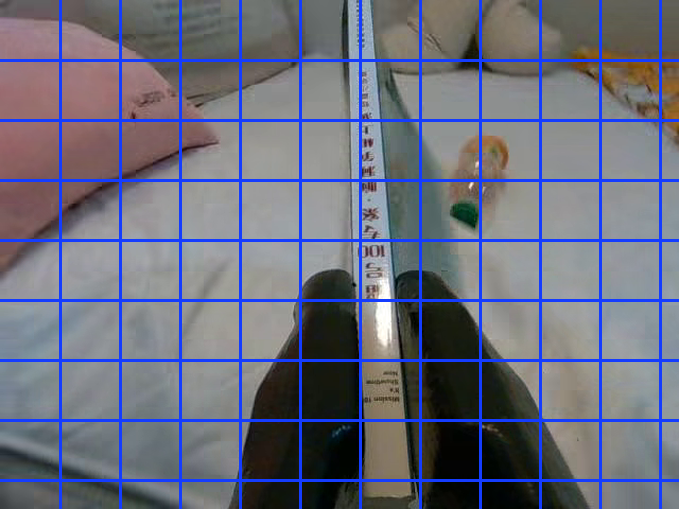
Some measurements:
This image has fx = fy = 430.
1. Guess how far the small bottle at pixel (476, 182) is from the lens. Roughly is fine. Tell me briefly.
I'd estimate 50 cm.
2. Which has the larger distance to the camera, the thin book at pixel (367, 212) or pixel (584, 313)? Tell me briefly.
I think pixel (584, 313).
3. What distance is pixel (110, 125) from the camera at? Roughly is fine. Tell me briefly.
Roughly 47 cm from the viewpoint.
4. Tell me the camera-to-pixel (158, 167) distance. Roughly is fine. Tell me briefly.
Depth: 59 cm.
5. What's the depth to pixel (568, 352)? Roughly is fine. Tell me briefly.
The camera is 31 cm from pixel (568, 352).
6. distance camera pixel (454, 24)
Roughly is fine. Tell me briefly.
Estimated at 111 cm.
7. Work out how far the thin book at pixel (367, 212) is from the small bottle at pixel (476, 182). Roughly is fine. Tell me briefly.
Close to 43 cm.
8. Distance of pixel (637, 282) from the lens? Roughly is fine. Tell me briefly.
39 cm, roughly.
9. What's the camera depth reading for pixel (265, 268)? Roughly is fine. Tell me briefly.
It's 40 cm away.
